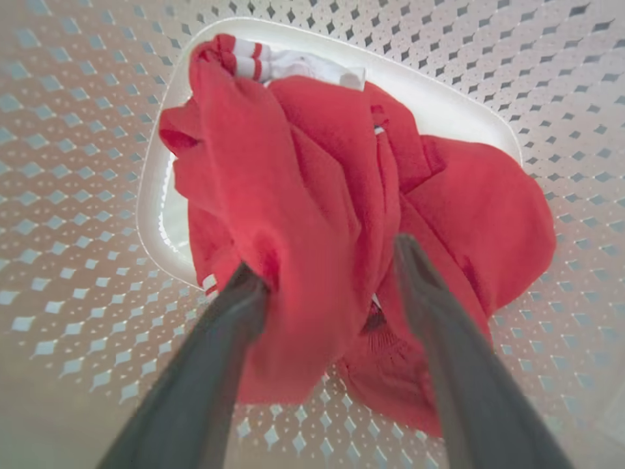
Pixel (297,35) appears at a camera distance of 21 cm.
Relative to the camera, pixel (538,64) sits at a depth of 15 cm.
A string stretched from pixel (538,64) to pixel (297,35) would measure 15 cm.
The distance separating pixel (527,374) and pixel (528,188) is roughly 11 cm.
